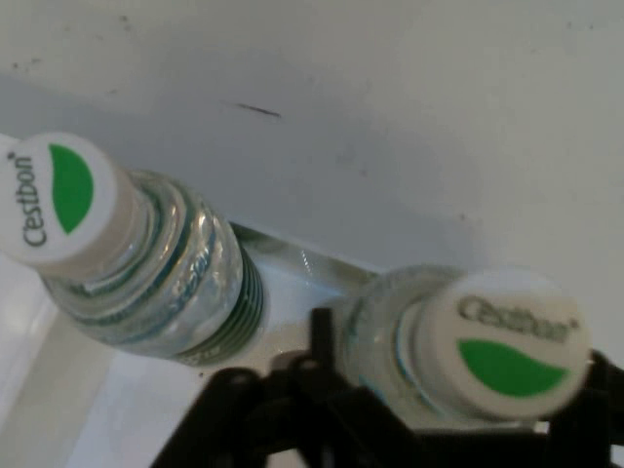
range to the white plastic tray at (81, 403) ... 29 centimetres
